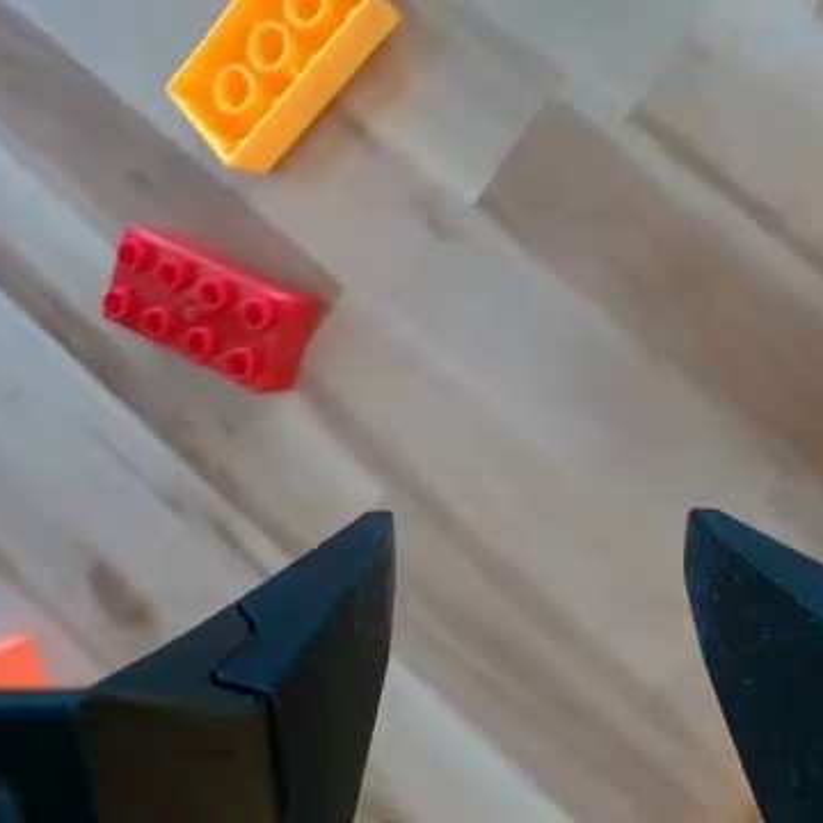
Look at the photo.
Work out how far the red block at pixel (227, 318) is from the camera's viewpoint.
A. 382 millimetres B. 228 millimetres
B
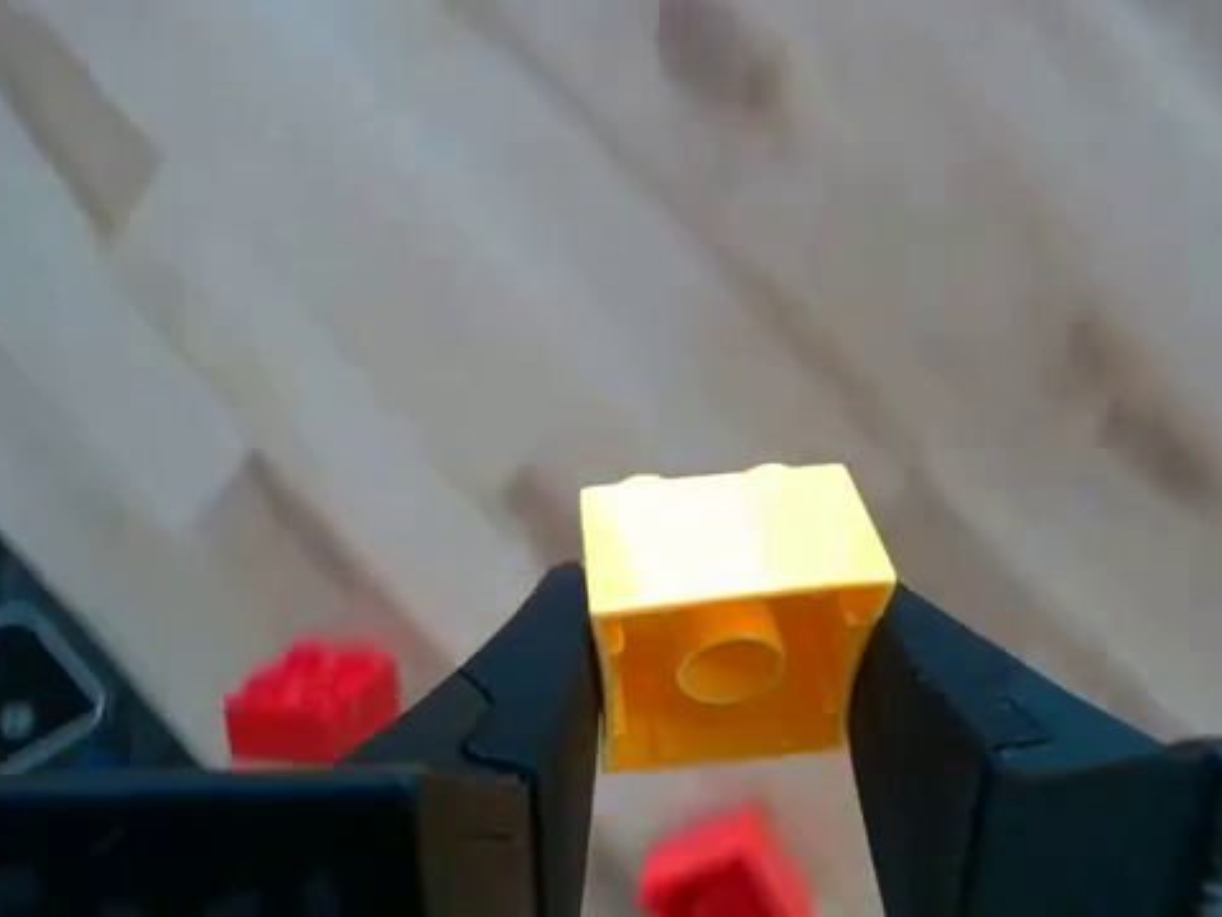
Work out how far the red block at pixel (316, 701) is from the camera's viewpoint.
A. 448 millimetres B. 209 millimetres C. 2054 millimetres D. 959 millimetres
B
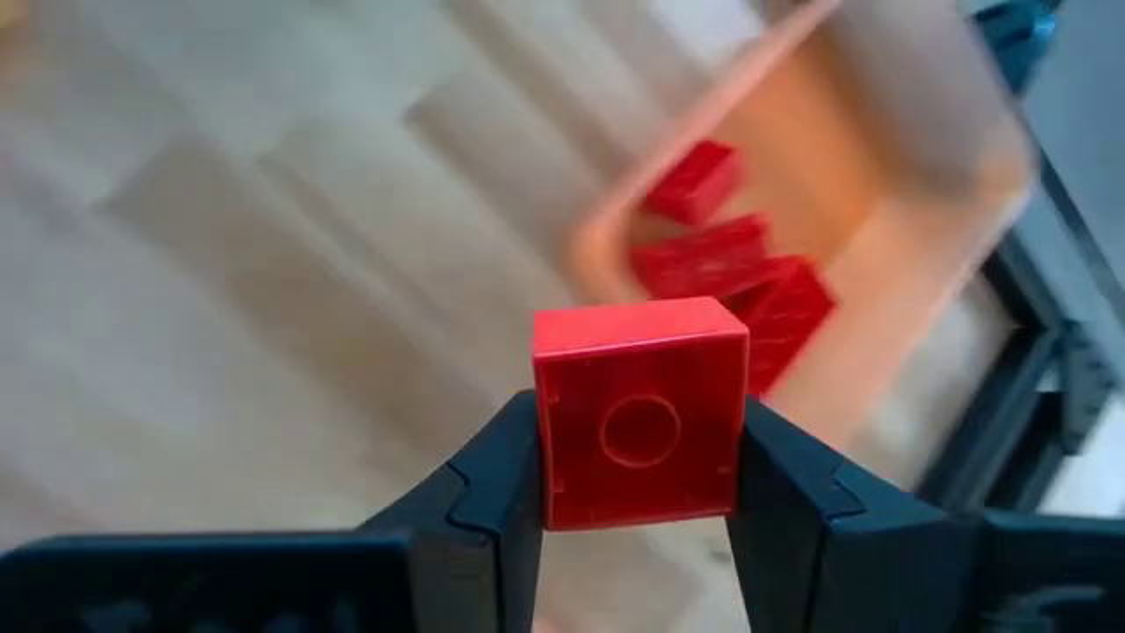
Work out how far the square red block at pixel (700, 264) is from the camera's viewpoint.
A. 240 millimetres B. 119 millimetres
A
